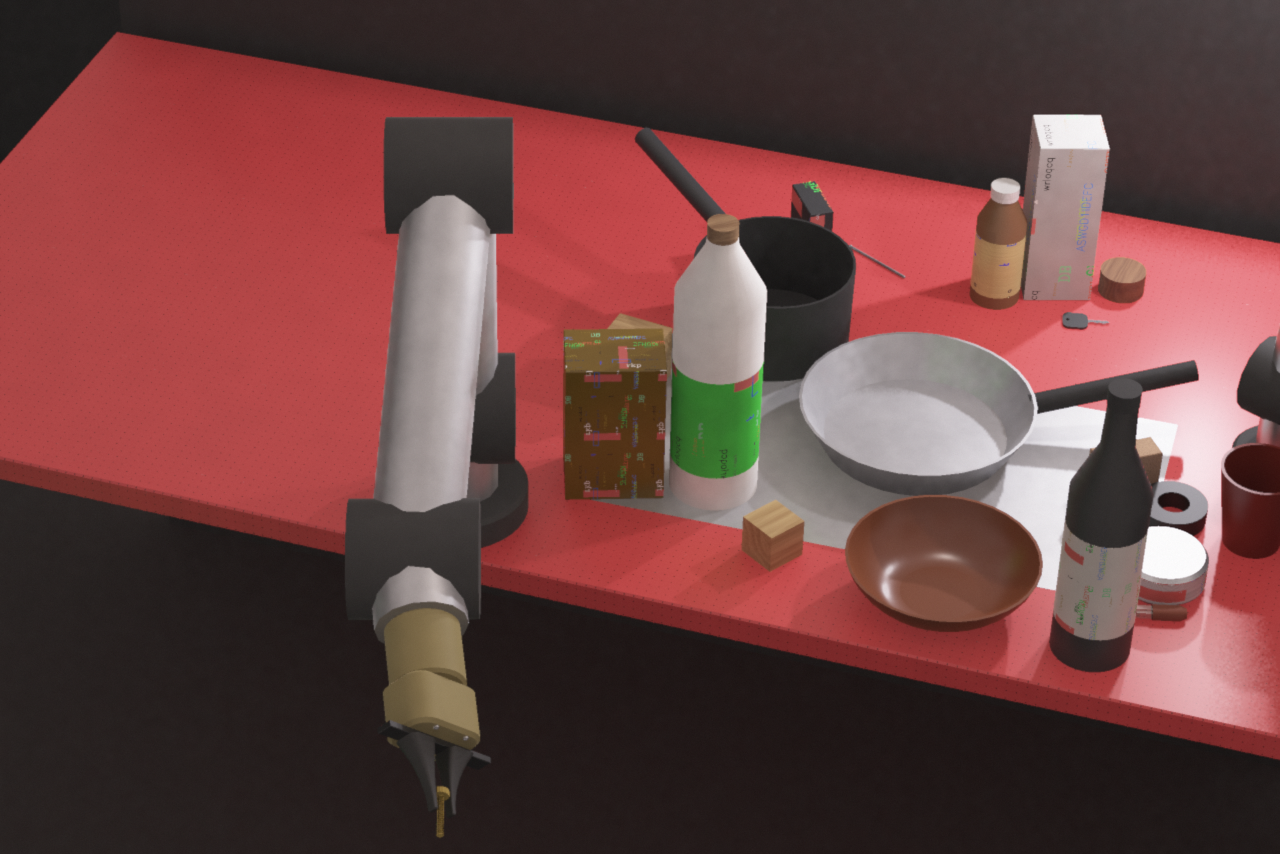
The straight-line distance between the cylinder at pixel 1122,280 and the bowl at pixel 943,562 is 0.50 metres.
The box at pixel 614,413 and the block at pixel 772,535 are 0.20 metres apart.
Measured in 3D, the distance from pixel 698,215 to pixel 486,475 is 0.59 metres.
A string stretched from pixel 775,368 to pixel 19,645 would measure 1.33 metres.
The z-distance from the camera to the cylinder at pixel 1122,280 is 3.37 metres.
